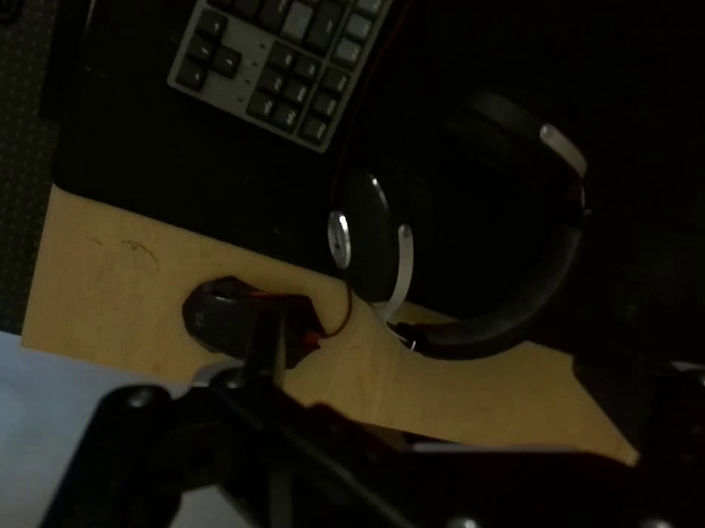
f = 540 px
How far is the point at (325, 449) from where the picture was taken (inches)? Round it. 3 inches
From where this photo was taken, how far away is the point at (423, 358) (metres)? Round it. 0.50 metres
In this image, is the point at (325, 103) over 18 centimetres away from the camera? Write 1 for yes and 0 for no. 1
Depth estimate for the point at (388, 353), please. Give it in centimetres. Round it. 49 centimetres
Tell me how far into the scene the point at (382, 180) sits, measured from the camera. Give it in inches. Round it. 15 inches
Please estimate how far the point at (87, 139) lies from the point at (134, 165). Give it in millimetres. 39 millimetres
